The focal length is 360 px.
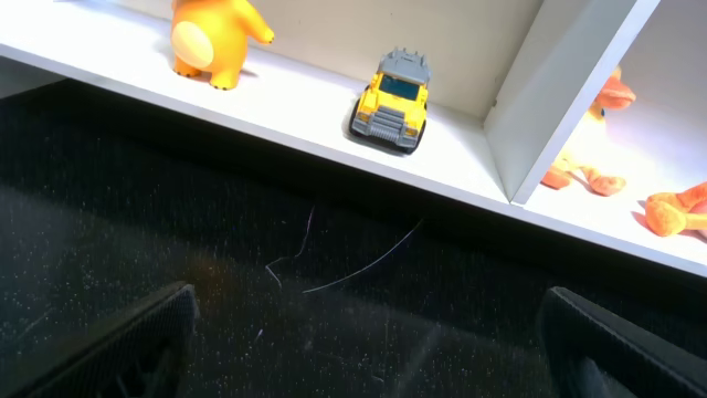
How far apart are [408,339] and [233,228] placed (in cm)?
17.9

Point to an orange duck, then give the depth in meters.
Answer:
(583, 142), 0.336 meters

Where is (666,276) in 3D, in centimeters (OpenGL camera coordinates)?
(38.7, -9.3, -42.8)

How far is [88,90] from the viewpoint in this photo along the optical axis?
1.515ft

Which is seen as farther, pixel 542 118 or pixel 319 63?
pixel 319 63

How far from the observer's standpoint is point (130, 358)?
73 mm

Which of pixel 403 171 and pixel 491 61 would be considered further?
pixel 491 61

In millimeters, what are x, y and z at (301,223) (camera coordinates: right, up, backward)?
(-44, -24, -355)

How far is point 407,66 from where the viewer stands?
0.300 m

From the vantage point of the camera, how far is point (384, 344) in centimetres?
26.7

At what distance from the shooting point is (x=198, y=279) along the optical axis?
0.274 m

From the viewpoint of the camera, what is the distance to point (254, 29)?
318 millimetres

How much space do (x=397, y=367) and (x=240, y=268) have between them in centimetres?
14.4

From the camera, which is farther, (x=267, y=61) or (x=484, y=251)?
(x=267, y=61)

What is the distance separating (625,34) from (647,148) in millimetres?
246

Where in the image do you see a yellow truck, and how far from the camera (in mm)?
(392, 101), 293 mm

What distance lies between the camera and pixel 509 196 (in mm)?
301

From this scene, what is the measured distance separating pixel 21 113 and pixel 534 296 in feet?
1.883

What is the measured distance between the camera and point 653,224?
1.057ft
